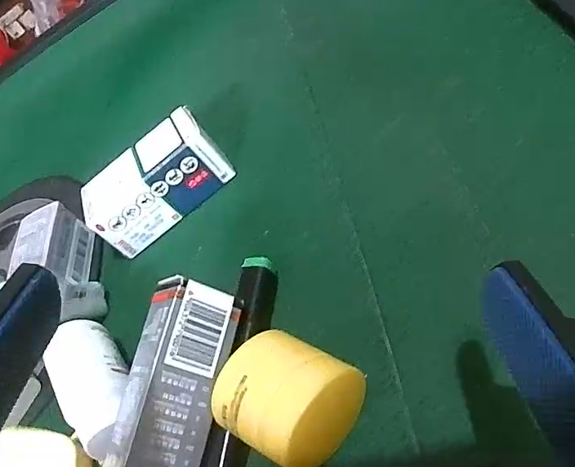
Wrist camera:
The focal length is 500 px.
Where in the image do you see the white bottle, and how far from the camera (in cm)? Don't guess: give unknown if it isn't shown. (x=85, y=364), 19.4 cm
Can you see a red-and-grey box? yep
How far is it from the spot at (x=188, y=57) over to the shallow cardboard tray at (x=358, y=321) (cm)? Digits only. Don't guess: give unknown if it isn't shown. unknown
